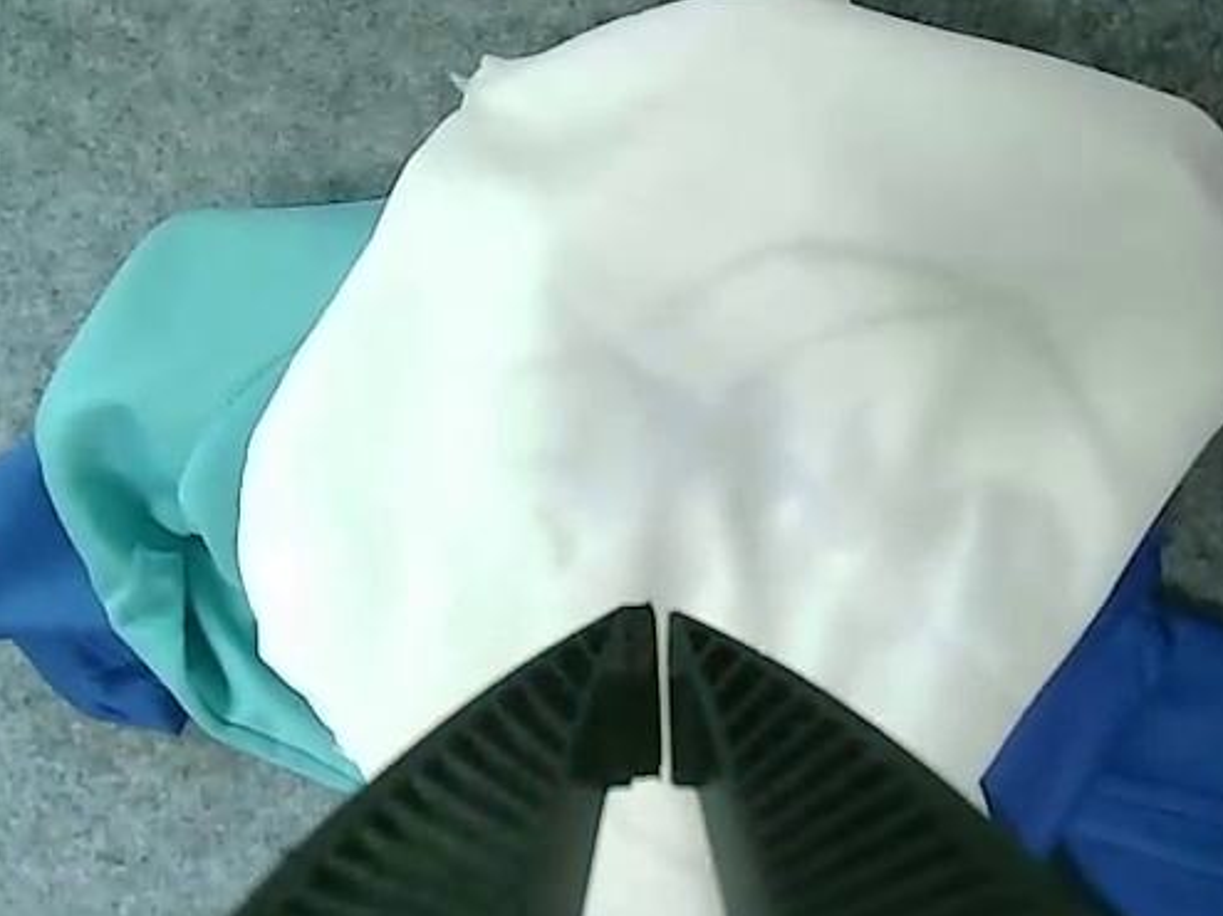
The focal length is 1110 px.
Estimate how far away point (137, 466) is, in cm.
23.8
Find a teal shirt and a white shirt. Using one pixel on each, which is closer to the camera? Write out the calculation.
Teal shirt: pixel (144, 436), depth ≈ 23.3 cm
White shirt: pixel (776, 328), depth ≈ 20.4 cm
Comparison: 20.4 < 23.3
Answer: white shirt
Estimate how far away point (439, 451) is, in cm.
20.4
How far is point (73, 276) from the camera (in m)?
0.303
